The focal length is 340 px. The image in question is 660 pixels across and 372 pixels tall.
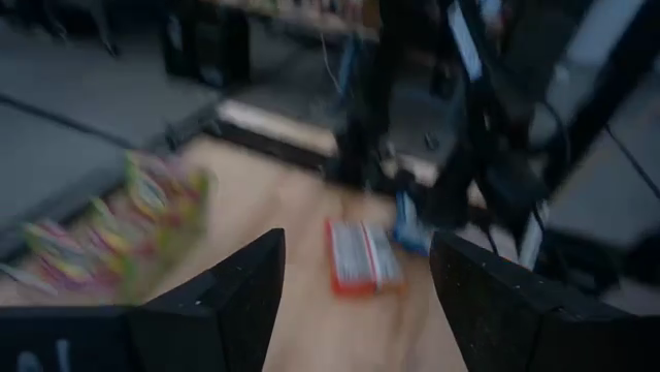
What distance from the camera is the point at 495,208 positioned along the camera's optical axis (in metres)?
0.45

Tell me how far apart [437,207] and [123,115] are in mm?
2671

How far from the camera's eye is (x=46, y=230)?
396mm

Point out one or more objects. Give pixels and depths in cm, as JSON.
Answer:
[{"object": "red-silver packet", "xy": [361, 256], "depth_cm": 54.1}]

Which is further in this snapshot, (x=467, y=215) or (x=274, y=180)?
(x=274, y=180)

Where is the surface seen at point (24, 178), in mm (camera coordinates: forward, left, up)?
(1804, 1684, 60)

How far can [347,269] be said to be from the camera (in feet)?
1.72

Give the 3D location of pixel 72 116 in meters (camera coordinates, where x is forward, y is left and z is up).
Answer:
(2.335, 1.837, 0.516)

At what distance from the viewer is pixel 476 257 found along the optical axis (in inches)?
3.23

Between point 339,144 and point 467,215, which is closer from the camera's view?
point 467,215

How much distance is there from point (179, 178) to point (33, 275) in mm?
229

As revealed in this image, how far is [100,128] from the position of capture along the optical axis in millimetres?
2288

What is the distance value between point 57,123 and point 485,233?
108.96 inches

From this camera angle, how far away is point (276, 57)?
3.98 metres

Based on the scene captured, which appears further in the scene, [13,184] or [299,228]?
[13,184]

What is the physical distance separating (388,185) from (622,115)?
0.41 m

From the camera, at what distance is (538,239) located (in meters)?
0.62

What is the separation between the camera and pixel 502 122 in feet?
1.36
